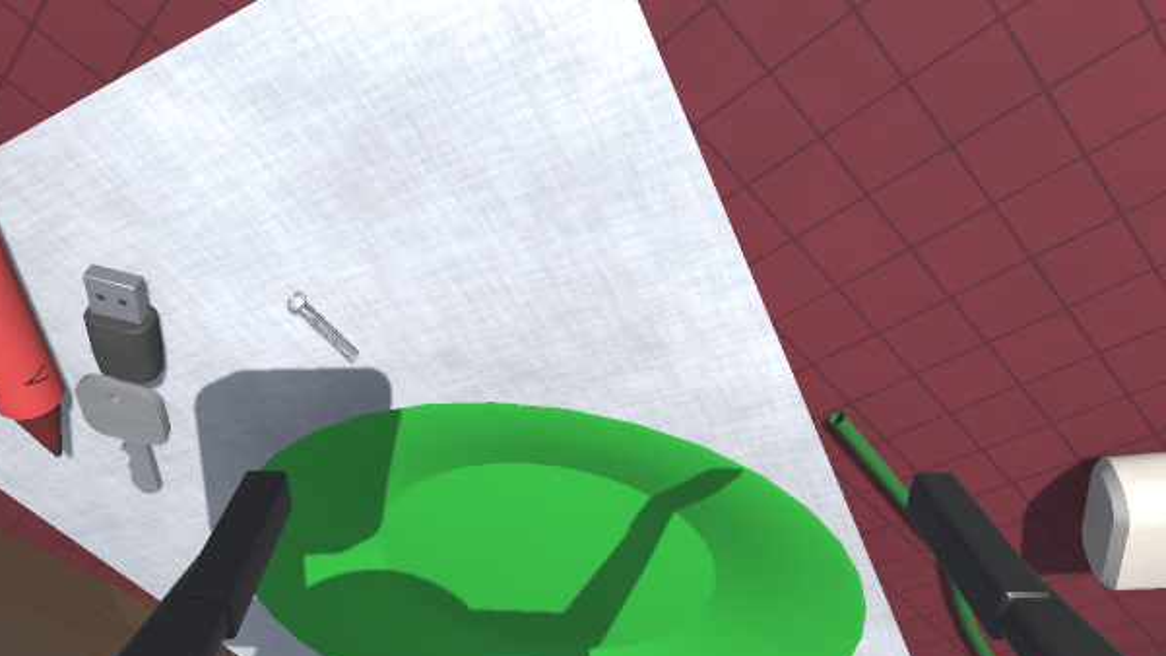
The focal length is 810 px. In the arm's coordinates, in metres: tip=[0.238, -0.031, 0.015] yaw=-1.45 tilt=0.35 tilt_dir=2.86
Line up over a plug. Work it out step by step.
Plug: pixel (123, 327)
Where the gripper would land: (629, 224)
Error right in the picture ~ -0.117 m
Error up in the picture ~ -0.035 m
Picture right, in the arm's axes = (cos(yaw), sin(yaw)) = (cos(-1.45), sin(-1.45)) = (0.121, -0.993)
Picture up, in the arm's axes = (-sin(yaw), cos(yaw)) = (0.993, 0.121)
Move = error right * picture right + error up * picture up = -0.117 * (0.121, -0.993) + (-0.035) * (0.993, 0.121) = (-0.049, 0.112) m
New position = tip + move = (0.238, -0.031) + (-0.049, 0.112) = (0.189, 0.081) m
Distance to move = sqrt((-0.049)**2 + 0.112**2) = 0.122 m
Lined up to begin with (within 0.02 m)? 0.122 >= 0.02, so no
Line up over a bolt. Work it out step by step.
Bolt: pixel (321, 323)
Where the gripper would land: (629, 224)
Error right in the picture ~ -0.071 m
Error up in the picture ~ -0.034 m
Picture right, in the arm's axes = (cos(yaw), sin(yaw)) = (cos(-1.45), sin(-1.45)) = (0.121, -0.993)
Picture up, in the arm's axes = (-sin(yaw), cos(yaw)) = (0.993, 0.121)
Move = error right * picture right + error up * picture up = -0.071 * (0.121, -0.993) + (-0.034) * (0.993, 0.121) = (-0.042, 0.066) m
New position = tip + move = (0.238, -0.031) + (-0.042, 0.066) = (0.196, 0.035) m
Distance to move = sqrt((-0.042)**2 + 0.066**2) = 0.078 m
Lined up to begin with (within 0.02 m)? 0.078 >= 0.02, so no
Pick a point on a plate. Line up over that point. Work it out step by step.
Plate: pixel (553, 561)
Where the gripper would land: (629, 224)
Error right in the picture ~ -0.013 m
Error up in the picture ~ -0.123 m
Picture right, in the arm's axes = (cos(yaw), sin(yaw)) = (cos(-1.45), sin(-1.45)) = (0.121, -0.993)
Picture up, in the arm's axes = (-sin(yaw), cos(yaw)) = (0.993, 0.121)
Move = error right * picture right + error up * picture up = -0.013 * (0.121, -0.993) + (-0.123) * (0.993, 0.121) = (-0.124, -0.002) m
New position = tip + move = (0.238, -0.031) + (-0.124, -0.002) = (0.114, -0.033) m
Distance to move = sqrt((-0.124)**2 + (-0.002)**2) = 0.124 m
Lined up to begin with (within 0.02 m)? 0.124 >= 0.02, so no
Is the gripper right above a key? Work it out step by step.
Key: pixel (127, 422)
Where the gripper would land: (629, 224)
Error right in the picture ~ -0.135 m
Error up in the picture ~ -0.079 m
Picture right, in the arm's axes = (cos(yaw), sin(yaw)) = (cos(-1.45), sin(-1.45)) = (0.121, -0.993)
Picture up, in the arm's axes = (-sin(yaw), cos(yaw)) = (0.993, 0.121)
Move = error right * picture right + error up * picture up = -0.135 * (0.121, -0.993) + (-0.079) * (0.993, 0.121) = (-0.095, 0.124) m
New position = tip + move = (0.238, -0.031) + (-0.095, 0.124) = (0.143, 0.093) m
Distance to move = sqrt((-0.095)**2 + 0.124**2) = 0.156 m
Lined up (within 0.02 m)? 0.156 >= 0.02, so no
